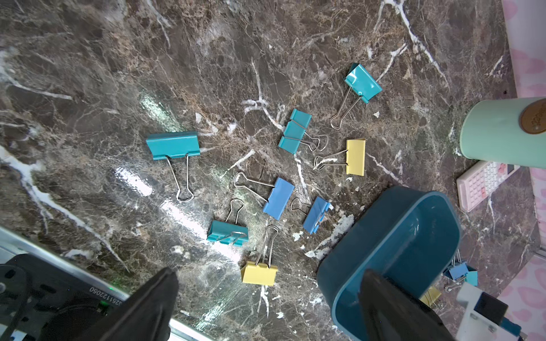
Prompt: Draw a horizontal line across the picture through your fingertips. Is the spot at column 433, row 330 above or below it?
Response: below

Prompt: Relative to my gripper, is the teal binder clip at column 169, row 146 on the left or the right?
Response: left

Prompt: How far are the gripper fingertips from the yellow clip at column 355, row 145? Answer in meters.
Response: ~0.242 m

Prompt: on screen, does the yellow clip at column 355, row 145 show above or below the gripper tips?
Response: above

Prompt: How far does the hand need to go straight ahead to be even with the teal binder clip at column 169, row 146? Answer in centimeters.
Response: ~13.6 cm

